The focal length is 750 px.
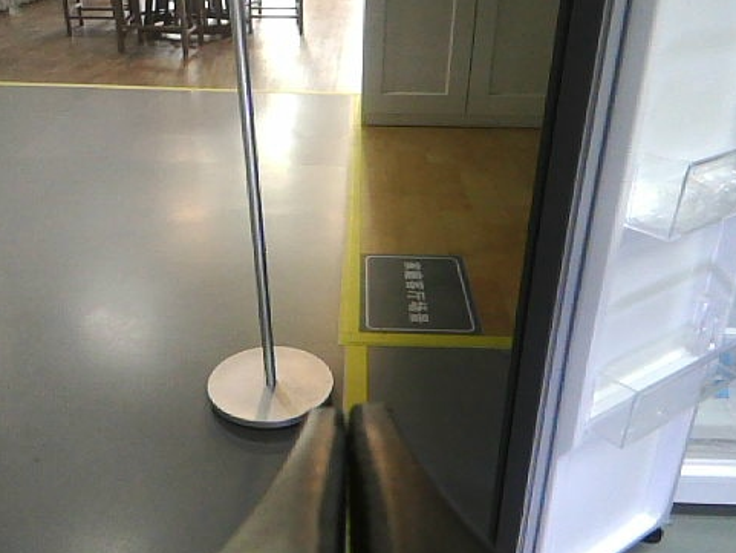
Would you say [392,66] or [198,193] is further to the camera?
[392,66]

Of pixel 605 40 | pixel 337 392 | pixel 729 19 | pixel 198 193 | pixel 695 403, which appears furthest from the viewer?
pixel 198 193

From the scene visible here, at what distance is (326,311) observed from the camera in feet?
6.566

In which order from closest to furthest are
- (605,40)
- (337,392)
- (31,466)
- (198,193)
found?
(605,40) → (31,466) → (337,392) → (198,193)

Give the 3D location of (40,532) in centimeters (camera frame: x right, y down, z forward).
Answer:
(-56.7, 44.2, 131.2)

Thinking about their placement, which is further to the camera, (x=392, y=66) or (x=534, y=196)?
(x=392, y=66)

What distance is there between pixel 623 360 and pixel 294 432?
0.773 metres

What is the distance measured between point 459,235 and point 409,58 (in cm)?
141.1

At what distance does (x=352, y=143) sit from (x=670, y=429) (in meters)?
2.343

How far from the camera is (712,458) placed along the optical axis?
4.548ft

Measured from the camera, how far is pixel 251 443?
1525mm

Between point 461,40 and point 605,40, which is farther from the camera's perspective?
point 461,40

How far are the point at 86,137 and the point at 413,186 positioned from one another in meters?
1.506

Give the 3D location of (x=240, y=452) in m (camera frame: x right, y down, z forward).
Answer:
(-0.252, 0.349, 1.501)

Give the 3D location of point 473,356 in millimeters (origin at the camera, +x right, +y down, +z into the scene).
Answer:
(251, 191, 1824)

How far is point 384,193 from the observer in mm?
2775

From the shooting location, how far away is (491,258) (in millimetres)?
2307

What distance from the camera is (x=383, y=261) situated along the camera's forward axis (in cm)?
227.1

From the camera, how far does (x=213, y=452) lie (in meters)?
1.499

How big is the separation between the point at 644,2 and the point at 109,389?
53.95 inches

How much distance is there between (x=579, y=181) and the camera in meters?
0.795

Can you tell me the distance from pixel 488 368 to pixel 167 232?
1.178 m

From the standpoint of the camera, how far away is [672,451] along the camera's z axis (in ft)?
3.948
